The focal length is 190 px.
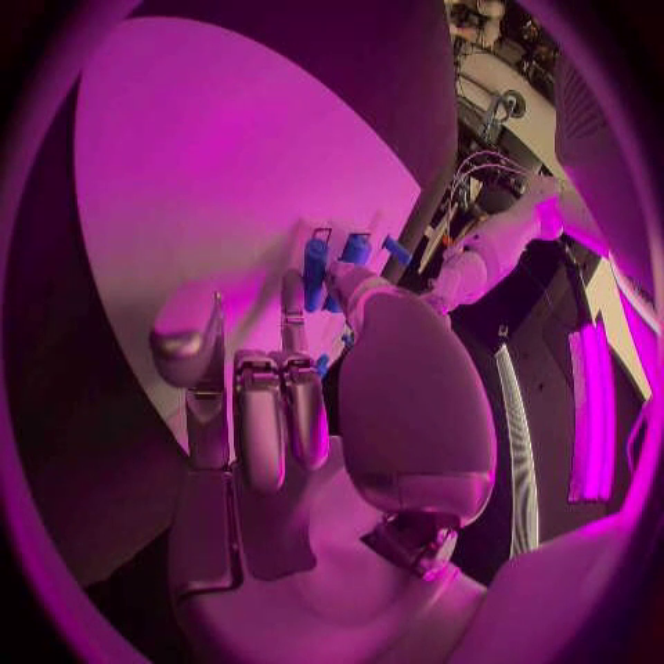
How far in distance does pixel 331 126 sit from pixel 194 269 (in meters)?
0.097

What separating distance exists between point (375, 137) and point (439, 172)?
1.114 feet

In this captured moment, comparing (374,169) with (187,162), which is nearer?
(187,162)

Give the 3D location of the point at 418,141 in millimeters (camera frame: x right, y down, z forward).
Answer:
(114, -190, 172)

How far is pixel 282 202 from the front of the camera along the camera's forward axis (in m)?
0.092

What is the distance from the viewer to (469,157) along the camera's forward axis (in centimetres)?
38.5

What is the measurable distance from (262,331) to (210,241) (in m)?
0.081

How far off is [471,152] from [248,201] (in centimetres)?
69.4

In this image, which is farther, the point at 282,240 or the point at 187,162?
the point at 282,240

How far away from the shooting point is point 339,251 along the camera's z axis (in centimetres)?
14.3

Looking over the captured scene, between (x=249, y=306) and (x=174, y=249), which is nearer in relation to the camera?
(x=174, y=249)

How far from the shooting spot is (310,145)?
0.271ft

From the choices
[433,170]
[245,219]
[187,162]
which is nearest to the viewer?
[187,162]

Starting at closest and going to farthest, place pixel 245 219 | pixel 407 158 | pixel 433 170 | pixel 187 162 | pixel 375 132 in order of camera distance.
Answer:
pixel 187 162, pixel 245 219, pixel 375 132, pixel 407 158, pixel 433 170

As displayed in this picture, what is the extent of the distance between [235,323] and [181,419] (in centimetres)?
7.8

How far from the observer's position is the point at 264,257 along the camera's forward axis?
0.346 ft

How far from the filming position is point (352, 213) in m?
0.154

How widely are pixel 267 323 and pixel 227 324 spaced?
41 mm

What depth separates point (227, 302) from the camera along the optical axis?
0.099 metres

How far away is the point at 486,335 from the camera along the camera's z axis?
80.55 inches

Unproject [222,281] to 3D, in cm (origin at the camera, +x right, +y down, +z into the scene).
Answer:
(-5.7, -2.1, 8.9)

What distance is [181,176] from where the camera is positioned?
46 mm

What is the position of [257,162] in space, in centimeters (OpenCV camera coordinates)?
(-3.2, -6.1, 6.8)
